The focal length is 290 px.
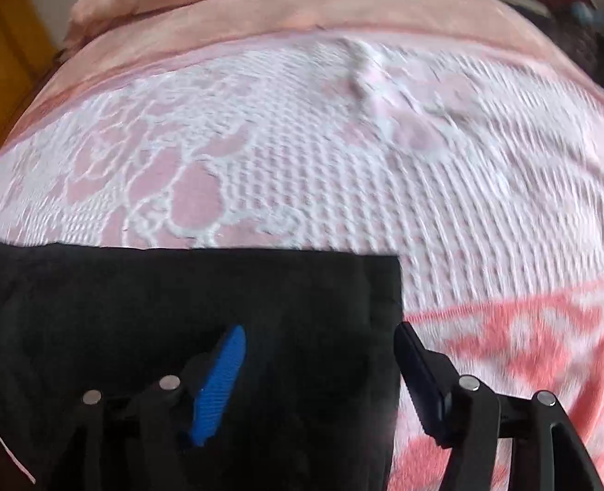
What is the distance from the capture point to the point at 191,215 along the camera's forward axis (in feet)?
0.67

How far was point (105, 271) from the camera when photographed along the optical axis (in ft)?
0.57

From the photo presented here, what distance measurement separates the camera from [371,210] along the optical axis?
0.18 m

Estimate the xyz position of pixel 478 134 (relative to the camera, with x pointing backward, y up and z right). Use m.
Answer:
(-0.201, 0.099, 0.152)

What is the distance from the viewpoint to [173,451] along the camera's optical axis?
4.9 cm

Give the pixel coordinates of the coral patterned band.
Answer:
[550,347]

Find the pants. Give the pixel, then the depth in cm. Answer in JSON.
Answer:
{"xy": [179, 306], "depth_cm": 15.0}

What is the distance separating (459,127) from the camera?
8.11 inches

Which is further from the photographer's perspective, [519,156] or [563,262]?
[519,156]

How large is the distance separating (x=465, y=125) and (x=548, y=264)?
138 mm

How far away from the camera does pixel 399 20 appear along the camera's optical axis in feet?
1.06

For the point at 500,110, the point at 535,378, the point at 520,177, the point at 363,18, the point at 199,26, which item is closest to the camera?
the point at 535,378

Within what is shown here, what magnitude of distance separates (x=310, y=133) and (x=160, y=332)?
182 mm

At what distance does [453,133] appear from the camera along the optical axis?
0.668ft

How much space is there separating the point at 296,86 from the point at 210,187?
13.5cm

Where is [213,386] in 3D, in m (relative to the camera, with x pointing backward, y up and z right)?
(-0.080, -0.044, -0.029)

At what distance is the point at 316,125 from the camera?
8.78 inches

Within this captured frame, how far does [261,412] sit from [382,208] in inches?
5.64

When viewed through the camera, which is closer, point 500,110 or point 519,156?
point 519,156
